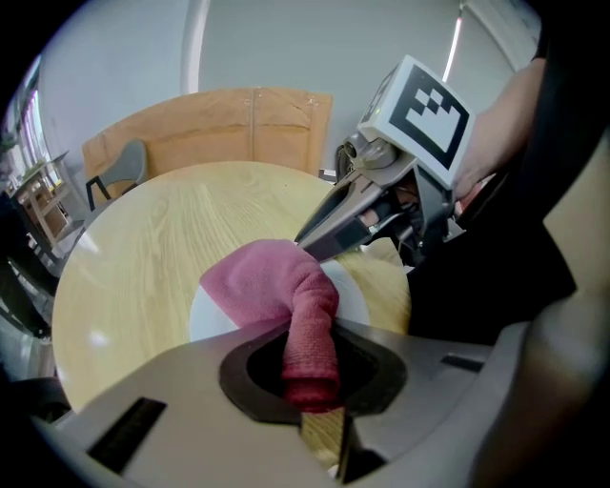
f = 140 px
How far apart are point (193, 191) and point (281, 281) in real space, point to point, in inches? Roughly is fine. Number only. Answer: 11
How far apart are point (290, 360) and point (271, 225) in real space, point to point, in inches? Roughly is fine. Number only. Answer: 7
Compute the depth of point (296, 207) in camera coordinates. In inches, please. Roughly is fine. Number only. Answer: 10
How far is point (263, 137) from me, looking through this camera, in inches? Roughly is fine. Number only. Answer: 27
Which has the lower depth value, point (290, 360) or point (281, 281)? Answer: point (290, 360)
